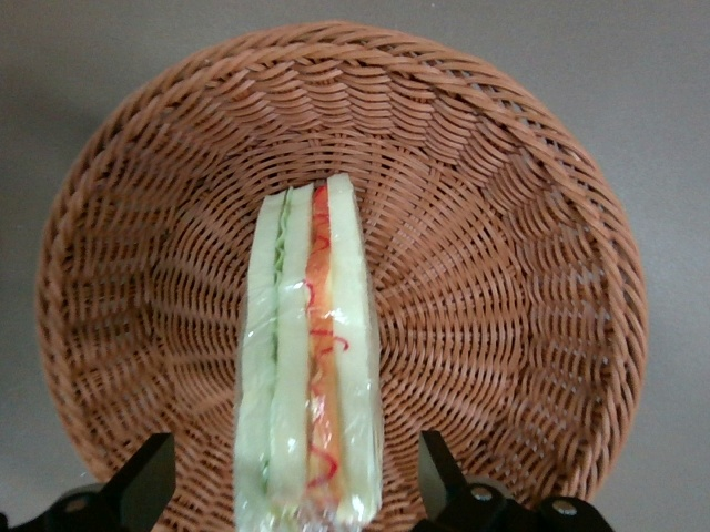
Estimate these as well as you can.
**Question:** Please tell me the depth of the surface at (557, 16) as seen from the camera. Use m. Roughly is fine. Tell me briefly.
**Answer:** I'd estimate 0.22 m.

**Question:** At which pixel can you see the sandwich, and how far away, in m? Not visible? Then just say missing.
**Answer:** (308, 366), 0.16 m

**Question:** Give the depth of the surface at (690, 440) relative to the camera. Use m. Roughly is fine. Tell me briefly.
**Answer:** Somewhere near 0.25 m.

